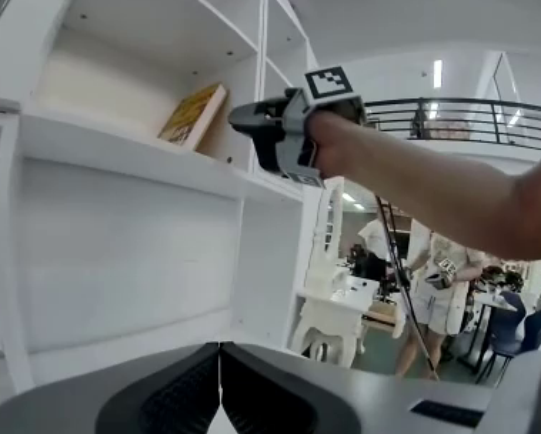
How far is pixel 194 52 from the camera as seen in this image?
0.450m

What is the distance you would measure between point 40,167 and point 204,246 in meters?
0.511

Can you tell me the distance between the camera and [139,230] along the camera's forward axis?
479 mm

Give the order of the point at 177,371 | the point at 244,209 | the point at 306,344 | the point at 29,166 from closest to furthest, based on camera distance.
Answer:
the point at 177,371 → the point at 29,166 → the point at 244,209 → the point at 306,344

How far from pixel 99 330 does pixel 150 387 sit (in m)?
0.543

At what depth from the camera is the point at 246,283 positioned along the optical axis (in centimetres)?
79.3

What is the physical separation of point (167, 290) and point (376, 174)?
1.907 ft

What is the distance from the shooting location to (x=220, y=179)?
47.1 cm

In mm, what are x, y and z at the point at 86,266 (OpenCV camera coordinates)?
(-405, 106, 361)

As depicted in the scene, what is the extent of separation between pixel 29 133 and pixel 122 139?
132 millimetres

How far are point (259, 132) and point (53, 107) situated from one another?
421 mm

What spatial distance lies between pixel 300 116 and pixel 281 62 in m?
0.701

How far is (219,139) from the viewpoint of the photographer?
50.6 cm

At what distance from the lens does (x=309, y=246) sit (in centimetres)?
156.4

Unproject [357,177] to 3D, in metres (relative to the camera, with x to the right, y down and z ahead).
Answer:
(0.111, -0.050, 0.276)

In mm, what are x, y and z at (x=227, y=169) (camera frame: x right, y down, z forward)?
(-77, -90, 393)

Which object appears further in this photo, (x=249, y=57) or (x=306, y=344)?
(x=306, y=344)

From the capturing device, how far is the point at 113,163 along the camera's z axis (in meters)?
0.341

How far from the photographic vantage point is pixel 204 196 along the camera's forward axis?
2.204 feet

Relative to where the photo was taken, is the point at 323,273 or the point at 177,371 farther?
the point at 323,273

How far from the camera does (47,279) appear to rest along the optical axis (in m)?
0.285

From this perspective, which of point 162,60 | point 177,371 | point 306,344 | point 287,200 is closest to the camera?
point 177,371

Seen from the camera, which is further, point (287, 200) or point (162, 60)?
point (287, 200)
